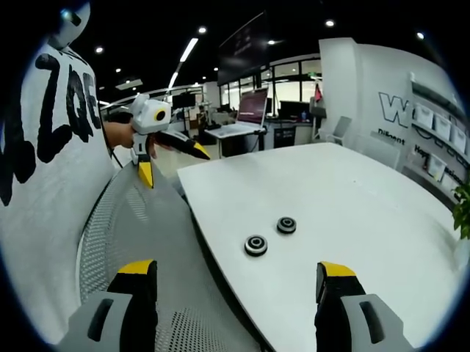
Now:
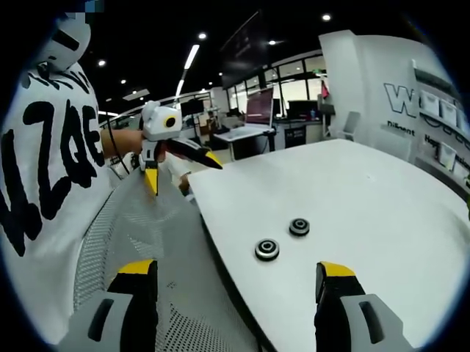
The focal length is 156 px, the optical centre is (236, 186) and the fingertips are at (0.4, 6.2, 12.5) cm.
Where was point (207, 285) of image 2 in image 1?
[199, 279]
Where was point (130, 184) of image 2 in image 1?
[125, 176]
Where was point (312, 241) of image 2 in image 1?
[299, 239]
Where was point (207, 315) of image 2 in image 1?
[198, 310]
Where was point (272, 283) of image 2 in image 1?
[262, 278]
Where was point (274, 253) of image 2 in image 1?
[262, 249]
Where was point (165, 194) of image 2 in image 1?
[158, 188]
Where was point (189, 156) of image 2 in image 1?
[177, 147]
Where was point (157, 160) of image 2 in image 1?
[149, 153]
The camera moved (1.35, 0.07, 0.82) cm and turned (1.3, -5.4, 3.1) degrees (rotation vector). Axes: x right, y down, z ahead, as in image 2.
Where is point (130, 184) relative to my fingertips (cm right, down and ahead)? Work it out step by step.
In image 1: (125, 176)
Lens distortion: too large to triangulate
Estimated depth: about 20.8 cm
Right of the camera: about -17.0 cm
Down from the camera: about -0.4 cm
From the fingertips = (right, down, depth) - fingertips = (-17.0, -0.4, 20.8) - (0.4, 6.2, 12.5) = (-17.4, -6.6, 8.3) cm
Between the fingers? no
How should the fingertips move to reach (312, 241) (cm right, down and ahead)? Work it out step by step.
In image 1: (299, 239)
Lens distortion: too large to triangulate
Estimated depth: about 26.1 cm
Right of the camera: about 14.5 cm
Down from the camera: about 10.5 cm
From the fingertips = (right, down, depth) - fingertips = (14.5, 10.5, 26.1) - (0.4, 6.2, 12.5) = (14.1, 4.3, 13.6) cm
Between the fingers? no
